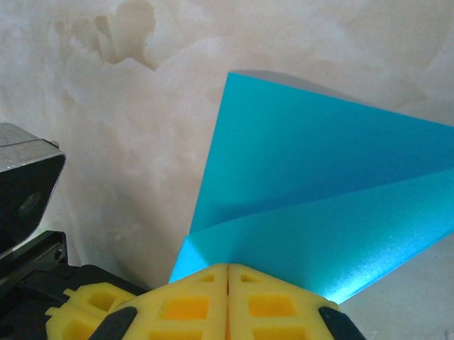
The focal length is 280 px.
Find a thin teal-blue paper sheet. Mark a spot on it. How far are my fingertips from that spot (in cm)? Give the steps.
Where the fingertips would meet: at (229, 278), depth ≈ 9.3 cm
Thin teal-blue paper sheet: at (325, 190), depth ≈ 7.6 cm
Ahead = object depth − fingertip depth = 7.6 − 9.3 = -1.7 cm
Right of the fingertips ≈ 2.6 cm
Down from the fingertips ≈ -3.0 cm
Total distance = √(ahead² + right² + down²) = √((-1.7)² + 2.6² + (-3.0)²) = 4.3 cm
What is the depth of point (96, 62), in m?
0.135
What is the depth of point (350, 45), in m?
0.076
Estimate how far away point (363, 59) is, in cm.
7.4
